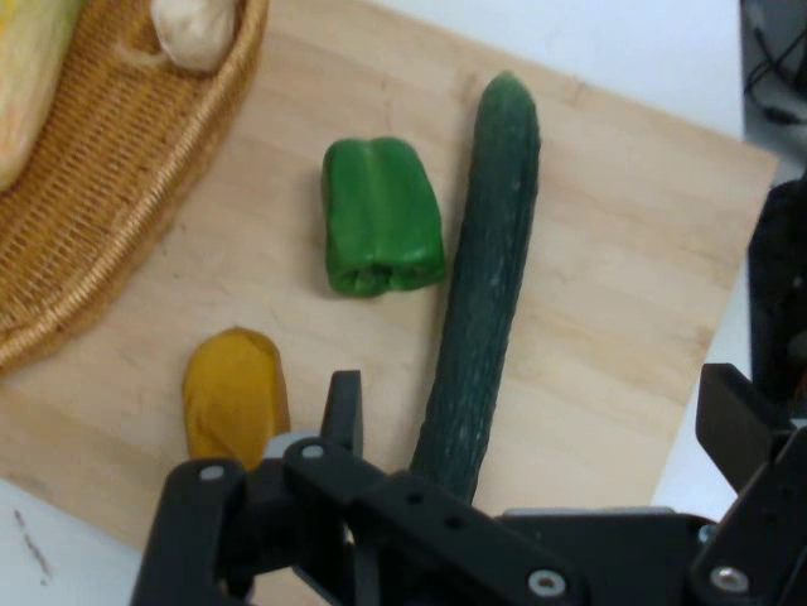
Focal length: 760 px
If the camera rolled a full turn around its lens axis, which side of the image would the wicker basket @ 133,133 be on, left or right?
left
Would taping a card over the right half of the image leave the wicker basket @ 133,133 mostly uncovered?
yes
